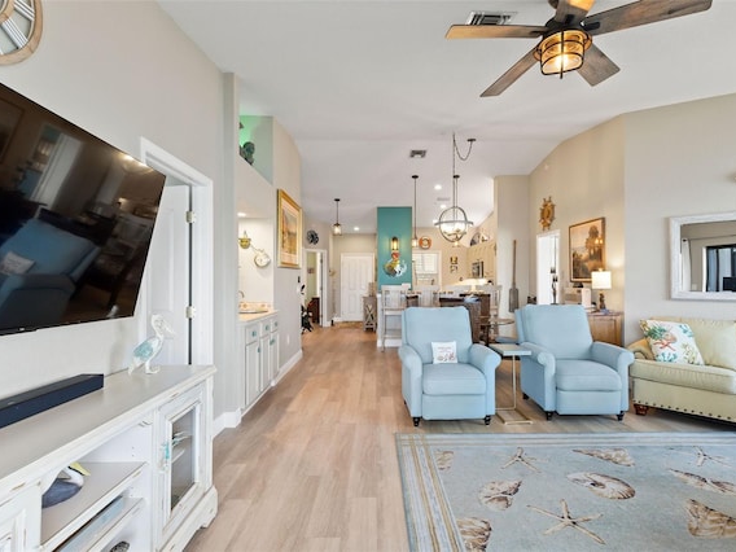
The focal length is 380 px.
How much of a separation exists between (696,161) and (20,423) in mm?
5588

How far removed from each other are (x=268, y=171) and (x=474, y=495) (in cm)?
379

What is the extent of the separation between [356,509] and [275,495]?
511 millimetres

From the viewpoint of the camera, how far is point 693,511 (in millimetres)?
2055

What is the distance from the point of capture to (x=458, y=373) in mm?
3299

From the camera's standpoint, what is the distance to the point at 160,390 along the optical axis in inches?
65.5

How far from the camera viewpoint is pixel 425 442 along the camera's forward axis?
2.98 meters

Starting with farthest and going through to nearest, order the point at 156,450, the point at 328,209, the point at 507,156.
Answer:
the point at 328,209 → the point at 507,156 → the point at 156,450

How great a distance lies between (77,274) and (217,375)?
1.88 m

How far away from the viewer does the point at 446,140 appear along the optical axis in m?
5.22

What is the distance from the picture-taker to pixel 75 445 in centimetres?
117

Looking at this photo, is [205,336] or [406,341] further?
[406,341]

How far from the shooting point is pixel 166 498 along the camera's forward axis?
5.40 feet

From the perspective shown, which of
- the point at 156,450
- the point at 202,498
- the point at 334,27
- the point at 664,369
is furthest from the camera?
the point at 664,369

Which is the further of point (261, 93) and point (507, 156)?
point (507, 156)

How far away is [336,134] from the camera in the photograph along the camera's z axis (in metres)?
4.99

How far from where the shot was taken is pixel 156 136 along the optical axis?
2389mm

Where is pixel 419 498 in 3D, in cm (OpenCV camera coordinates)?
(30, 130, 222)

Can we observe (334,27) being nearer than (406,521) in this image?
No

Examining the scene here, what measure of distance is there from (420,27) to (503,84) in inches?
29.1

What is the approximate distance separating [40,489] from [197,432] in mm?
928

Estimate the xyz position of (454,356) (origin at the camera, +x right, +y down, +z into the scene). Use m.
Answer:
(0.84, 0.78, 3.66)

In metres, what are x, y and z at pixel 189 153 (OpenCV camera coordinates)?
(-1.28, -0.89, 2.81)
